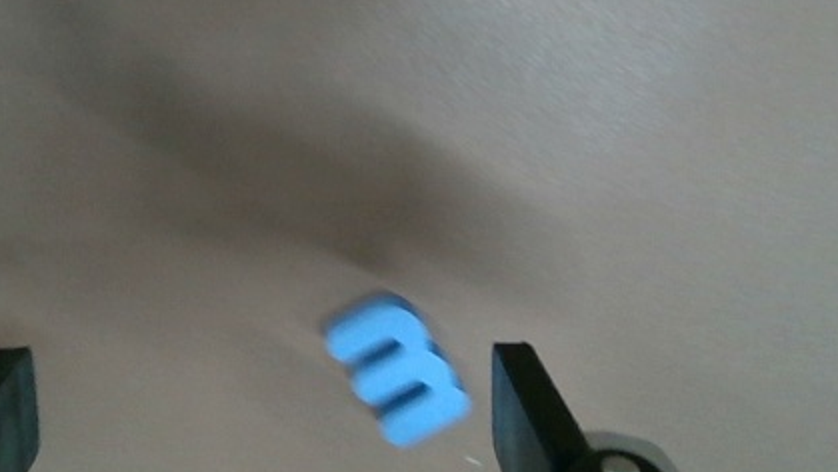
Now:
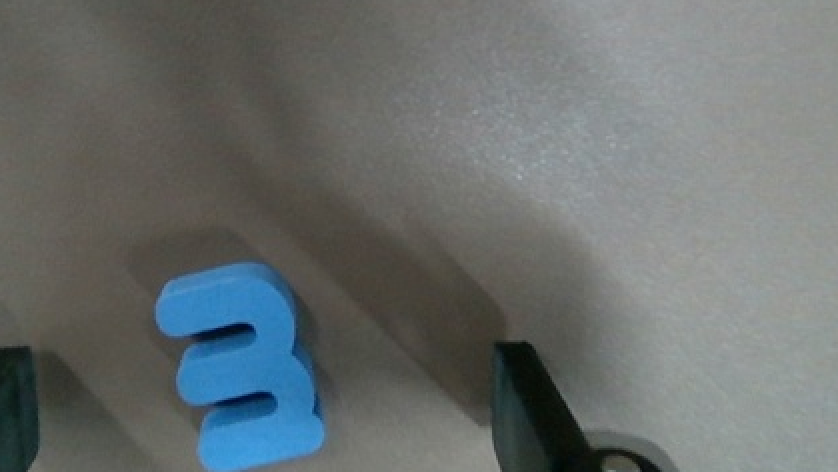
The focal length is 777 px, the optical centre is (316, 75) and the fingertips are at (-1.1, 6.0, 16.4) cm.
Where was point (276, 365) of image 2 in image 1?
[423, 363]
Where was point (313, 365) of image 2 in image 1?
[448, 355]
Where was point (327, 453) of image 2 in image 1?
[476, 414]
